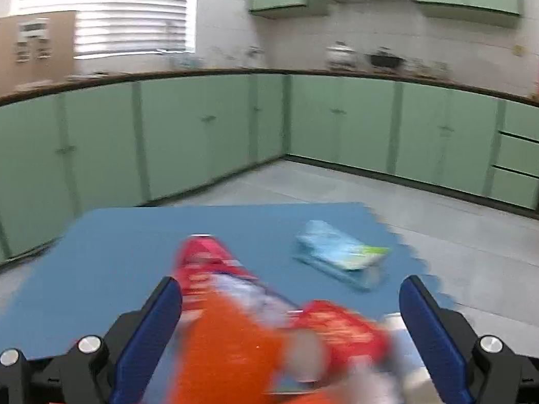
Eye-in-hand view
Q: Starting your eye at the light-blue packet at pixel x=336, y=254 in the image and moving it to the red snack wrapper at pixel x=207, y=264, does your gaze move right or left?
A: left
Q: A lid slides in horizontally and hides the light-blue packet at pixel x=336, y=254 only after hiding the red snack wrapper at pixel x=207, y=264. From which side of the image does it enter: left or right?
A: left
